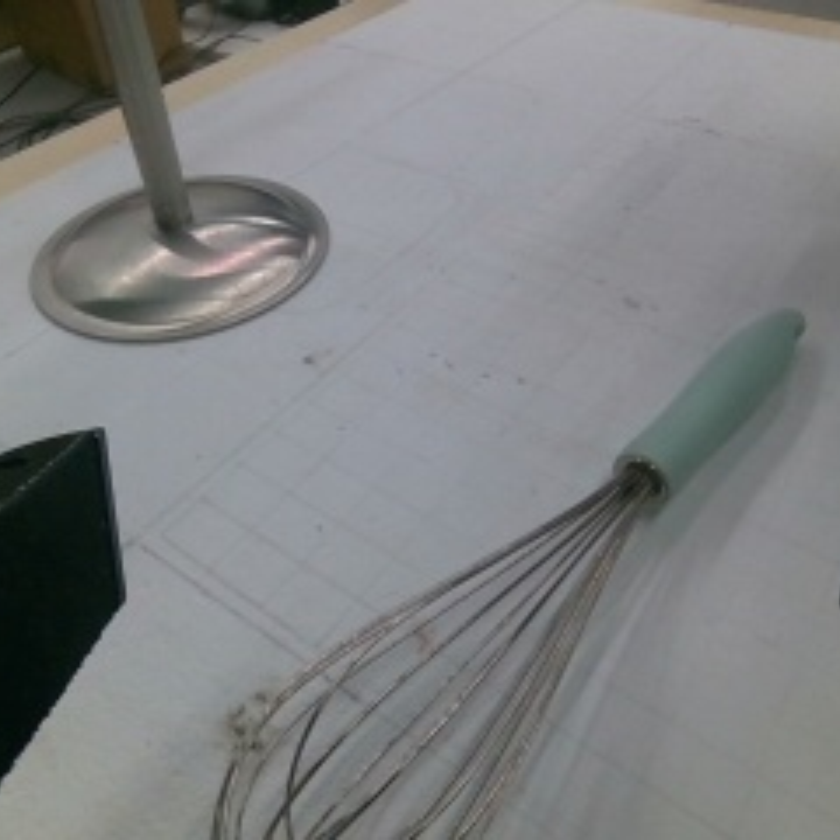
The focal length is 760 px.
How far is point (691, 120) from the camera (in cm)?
47.6
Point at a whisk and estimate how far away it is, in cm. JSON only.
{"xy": [386, 743], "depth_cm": 20.8}
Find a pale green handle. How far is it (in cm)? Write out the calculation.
Pixel: (736, 376)
Opposite edges: (696, 374), (743, 421)
Size in pixels = sqrt((743 - 696)**2 + (421 - 374)**2) = 66 px
Actual size ~ 2.4 cm
Depth = focal length * actual size / size in pixels = 760 * 2.4 / 66 = 27.6 cm
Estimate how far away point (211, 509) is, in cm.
26.8
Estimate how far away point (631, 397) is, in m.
0.301
